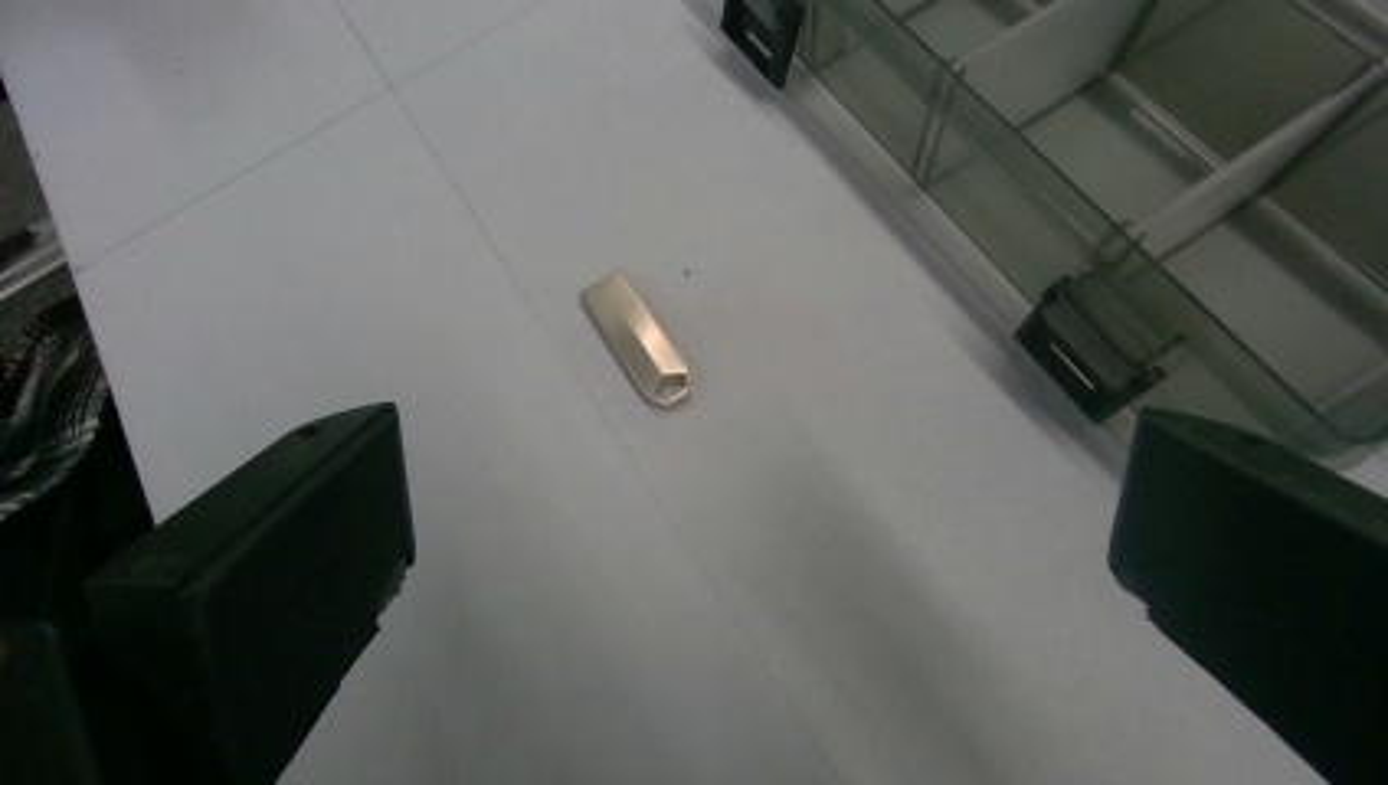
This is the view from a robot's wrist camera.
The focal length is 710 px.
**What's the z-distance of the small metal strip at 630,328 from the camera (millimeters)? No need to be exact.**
176mm

